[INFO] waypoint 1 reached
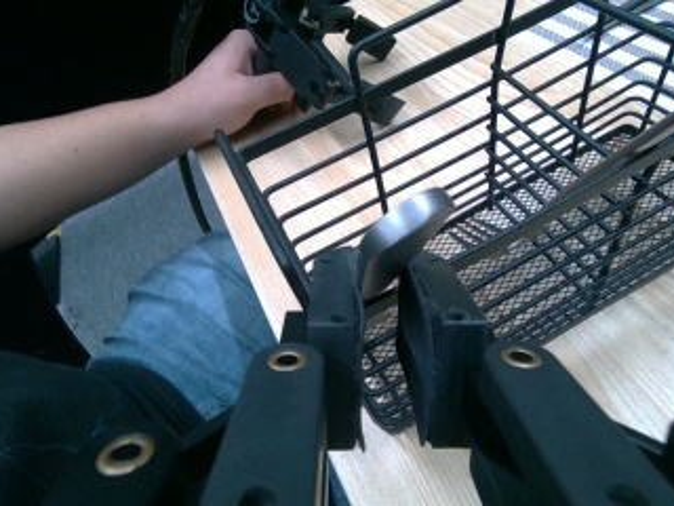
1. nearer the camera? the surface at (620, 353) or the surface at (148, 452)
surface at (148, 452)
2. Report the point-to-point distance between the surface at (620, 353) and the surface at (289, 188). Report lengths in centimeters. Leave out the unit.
23.1
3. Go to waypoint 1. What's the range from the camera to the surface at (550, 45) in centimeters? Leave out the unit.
36.4
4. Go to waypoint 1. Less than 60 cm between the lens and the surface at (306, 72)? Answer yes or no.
Yes.
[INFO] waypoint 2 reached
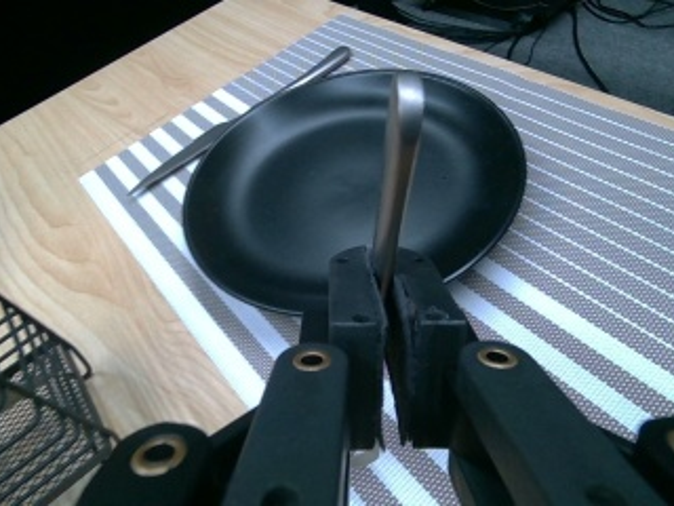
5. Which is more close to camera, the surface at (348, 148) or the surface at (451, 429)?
surface at (451, 429)
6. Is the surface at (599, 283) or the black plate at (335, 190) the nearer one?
surface at (599, 283)
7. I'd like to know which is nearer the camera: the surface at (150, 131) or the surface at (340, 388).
surface at (340, 388)
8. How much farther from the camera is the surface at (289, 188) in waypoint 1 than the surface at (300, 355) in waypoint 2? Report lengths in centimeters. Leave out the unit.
26.9
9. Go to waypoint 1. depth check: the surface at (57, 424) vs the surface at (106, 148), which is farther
surface at (106, 148)
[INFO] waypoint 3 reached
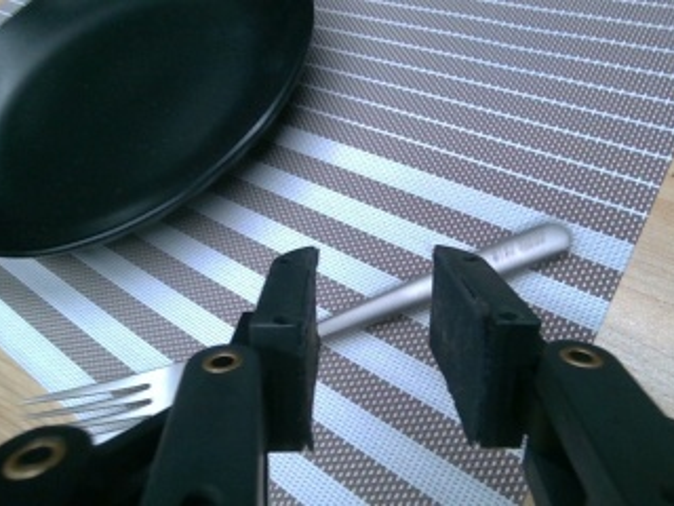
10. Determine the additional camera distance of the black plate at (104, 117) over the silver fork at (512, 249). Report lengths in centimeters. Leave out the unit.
8.6
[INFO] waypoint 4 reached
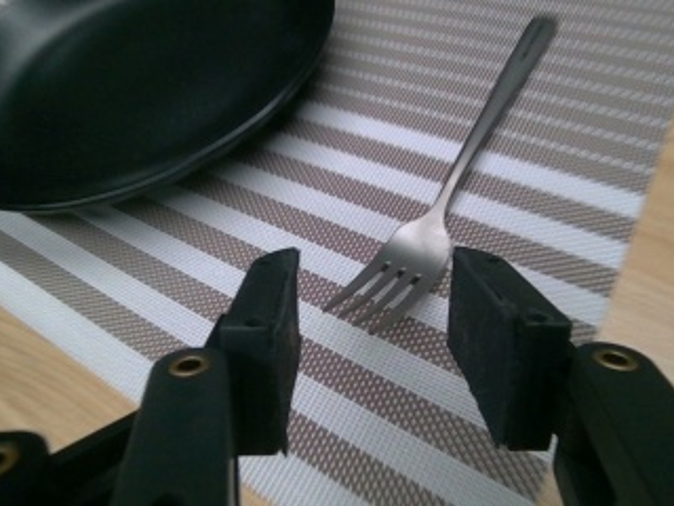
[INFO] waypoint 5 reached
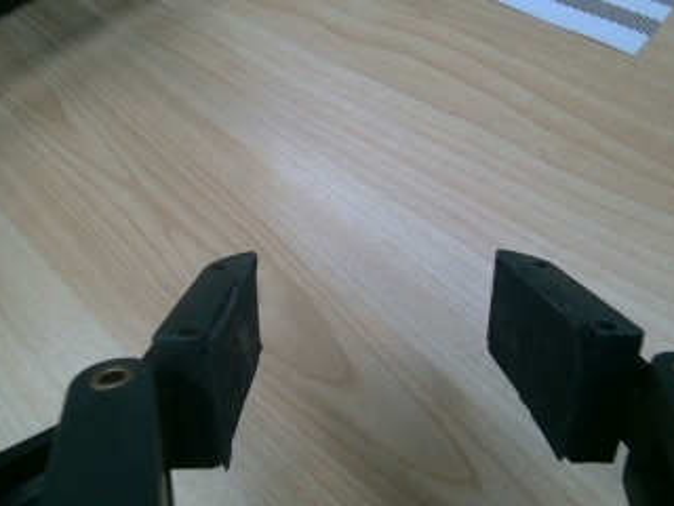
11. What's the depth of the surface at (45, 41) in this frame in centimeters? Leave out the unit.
21.1
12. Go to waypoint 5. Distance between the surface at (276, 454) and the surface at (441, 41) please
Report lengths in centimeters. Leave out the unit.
17.0
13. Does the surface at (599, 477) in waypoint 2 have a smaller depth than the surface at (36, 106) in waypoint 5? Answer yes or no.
Yes.
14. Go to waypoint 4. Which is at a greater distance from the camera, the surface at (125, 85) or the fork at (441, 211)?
surface at (125, 85)
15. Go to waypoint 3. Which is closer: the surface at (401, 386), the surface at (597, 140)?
surface at (401, 386)
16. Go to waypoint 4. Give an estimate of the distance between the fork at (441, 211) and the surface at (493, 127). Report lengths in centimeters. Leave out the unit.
5.0
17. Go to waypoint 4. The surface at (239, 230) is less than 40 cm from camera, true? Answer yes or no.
Yes.
